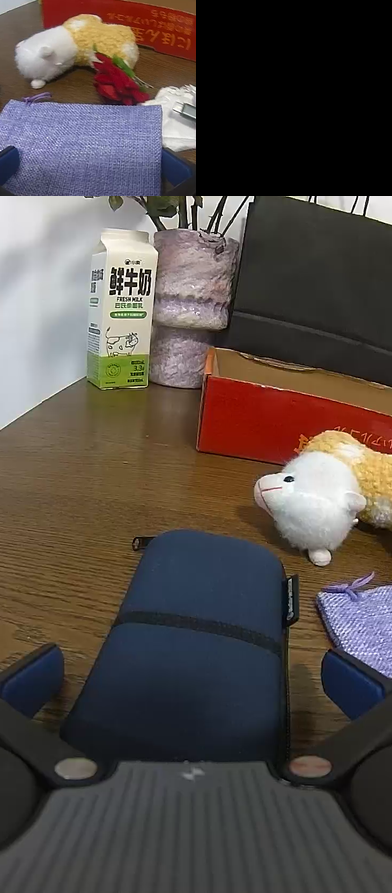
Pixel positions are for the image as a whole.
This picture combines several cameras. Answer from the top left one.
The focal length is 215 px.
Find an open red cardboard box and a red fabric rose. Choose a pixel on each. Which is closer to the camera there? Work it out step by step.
Open red cardboard box: at (146, 24), depth ~ 27.9 cm
Red fabric rose: at (118, 84), depth ~ 17.0 cm
Comparison: 17.0 < 27.9
Closer: red fabric rose
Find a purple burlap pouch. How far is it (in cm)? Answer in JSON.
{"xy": [77, 138], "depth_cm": 15.7}
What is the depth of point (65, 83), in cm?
23.3
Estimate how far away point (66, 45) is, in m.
0.221
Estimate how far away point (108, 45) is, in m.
0.212
